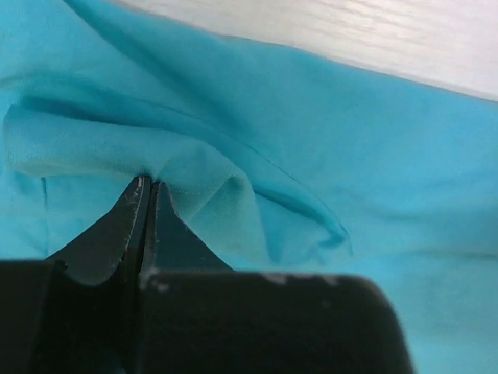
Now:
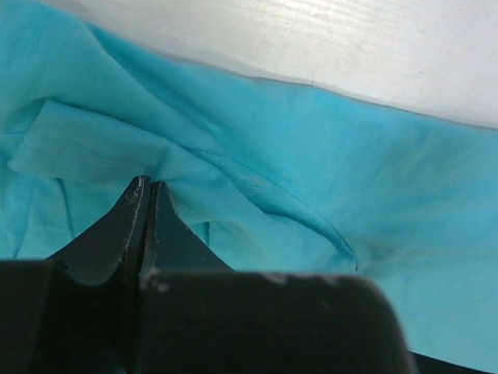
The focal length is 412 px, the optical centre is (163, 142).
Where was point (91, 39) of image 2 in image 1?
out of view
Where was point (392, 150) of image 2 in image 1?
[393, 124]
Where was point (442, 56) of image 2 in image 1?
[446, 19]
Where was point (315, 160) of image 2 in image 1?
[301, 128]
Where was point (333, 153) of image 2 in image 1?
[322, 122]
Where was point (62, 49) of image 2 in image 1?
out of view
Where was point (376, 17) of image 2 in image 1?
out of view
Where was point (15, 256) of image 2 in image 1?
out of view
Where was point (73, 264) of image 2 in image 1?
on the gripper
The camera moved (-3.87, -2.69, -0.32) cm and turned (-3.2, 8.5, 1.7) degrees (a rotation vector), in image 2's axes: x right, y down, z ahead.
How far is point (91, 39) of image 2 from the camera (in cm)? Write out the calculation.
Same point in image 1: out of view, so can't triangulate
Depth ≈ 13.3 cm
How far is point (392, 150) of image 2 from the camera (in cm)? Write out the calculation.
Same point in image 1: (393, 124)
Lens distortion: small
Corrected for the turn = (393, 124) rotated by (3.2, -8.5, -1.7) degrees = (318, 97)
Disparity in x = 318 − 392 = -74 px
Pixels from centre = 318 − 163 = 155 px
Depth = (focal length × move right − pixels from centre × move ahead) / disparity = (412 × (-3.87) − 155 × (-0.32)) / (-74) = (-1594.44 − (-49.6)) / (-74) = -1544.84 / (-74) = 20.9 cm
